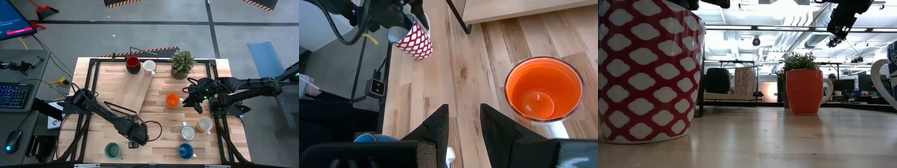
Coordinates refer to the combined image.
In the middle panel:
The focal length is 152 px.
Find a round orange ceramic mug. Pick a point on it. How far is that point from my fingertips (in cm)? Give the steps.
Where the fingertips would meet: pixel (466, 110), depth ≈ 10.9 cm
Round orange ceramic mug: pixel (544, 91), depth ≈ 25.3 cm
Forward = object depth − fingertip depth = 25.3 − 10.9 = 14.4 cm
Right of the fingertips ≈ 14.6 cm
Down from the fingertips ≈ -0.7 cm
Distance = √(forward² + right² + down²) = √(14.4² + 14.6² + (-0.7)²) = 20.5 cm
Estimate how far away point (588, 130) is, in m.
0.232
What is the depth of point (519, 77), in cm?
22.2
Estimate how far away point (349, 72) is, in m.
2.229
